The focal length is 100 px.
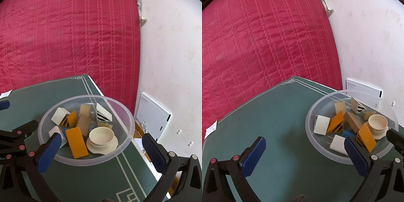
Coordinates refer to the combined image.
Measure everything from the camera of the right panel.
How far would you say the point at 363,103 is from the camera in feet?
0.847

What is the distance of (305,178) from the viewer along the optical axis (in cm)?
13.5

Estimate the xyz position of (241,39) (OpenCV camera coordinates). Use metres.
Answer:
(-0.389, -0.397, 0.426)

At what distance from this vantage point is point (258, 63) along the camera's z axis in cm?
54.3

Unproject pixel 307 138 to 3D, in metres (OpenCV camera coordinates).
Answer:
(0.011, 0.089, 0.214)

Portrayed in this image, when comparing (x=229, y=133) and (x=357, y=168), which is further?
(x=229, y=133)

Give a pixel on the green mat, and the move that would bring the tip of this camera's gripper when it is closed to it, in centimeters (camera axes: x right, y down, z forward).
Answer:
[277, 124], offset (-8.5, 2.6, 15.9)

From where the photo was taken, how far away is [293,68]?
0.671 metres

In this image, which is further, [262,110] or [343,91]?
[262,110]

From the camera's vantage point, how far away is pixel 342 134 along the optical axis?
6.95 inches

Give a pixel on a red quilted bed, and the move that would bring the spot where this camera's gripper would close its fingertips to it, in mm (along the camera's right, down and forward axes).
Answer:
(250, 46), offset (-335, -399, 347)

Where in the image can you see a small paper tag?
(211, 129)

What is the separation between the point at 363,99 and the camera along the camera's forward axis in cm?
26.2

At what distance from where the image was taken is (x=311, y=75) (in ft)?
2.467

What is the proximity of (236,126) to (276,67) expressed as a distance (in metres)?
0.446

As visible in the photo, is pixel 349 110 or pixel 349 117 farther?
pixel 349 110

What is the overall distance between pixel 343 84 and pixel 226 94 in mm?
1092

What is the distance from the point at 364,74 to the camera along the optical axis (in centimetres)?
70.9

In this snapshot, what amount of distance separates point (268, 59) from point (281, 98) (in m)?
0.323

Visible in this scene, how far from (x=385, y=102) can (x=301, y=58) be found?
62.3 centimetres
